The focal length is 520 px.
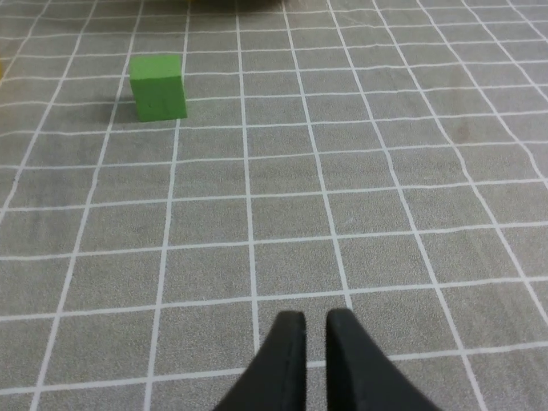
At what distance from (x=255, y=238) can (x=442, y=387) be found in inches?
4.98

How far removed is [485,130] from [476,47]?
13.6 cm

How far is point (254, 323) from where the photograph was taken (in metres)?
0.252

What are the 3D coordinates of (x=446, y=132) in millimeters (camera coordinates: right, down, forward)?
(123, -52, 369)

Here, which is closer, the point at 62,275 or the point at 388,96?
the point at 62,275

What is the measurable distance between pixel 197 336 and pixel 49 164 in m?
0.175

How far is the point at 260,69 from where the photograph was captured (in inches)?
17.49

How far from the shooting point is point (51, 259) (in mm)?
287

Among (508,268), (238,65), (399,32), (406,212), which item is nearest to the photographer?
(508,268)

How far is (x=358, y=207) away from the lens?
1.025 ft

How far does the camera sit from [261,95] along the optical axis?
0.413m

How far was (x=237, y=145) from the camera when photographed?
0.364 metres

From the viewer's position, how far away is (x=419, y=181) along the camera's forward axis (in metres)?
0.329

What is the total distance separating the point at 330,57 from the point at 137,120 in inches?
7.07

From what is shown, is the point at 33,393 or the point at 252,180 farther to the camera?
the point at 252,180

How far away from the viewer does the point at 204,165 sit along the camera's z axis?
0.346 metres

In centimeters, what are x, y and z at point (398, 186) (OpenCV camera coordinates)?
(7.9, -1.2, 32.6)

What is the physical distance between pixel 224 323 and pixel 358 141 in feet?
0.566

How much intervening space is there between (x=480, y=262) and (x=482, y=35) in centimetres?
29.5

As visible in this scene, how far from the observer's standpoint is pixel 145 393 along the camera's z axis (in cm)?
22.7

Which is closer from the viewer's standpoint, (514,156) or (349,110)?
(514,156)

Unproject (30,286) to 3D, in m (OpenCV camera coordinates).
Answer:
(-0.126, 0.042, 0.273)

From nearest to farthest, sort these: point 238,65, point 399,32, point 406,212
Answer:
1. point 406,212
2. point 238,65
3. point 399,32
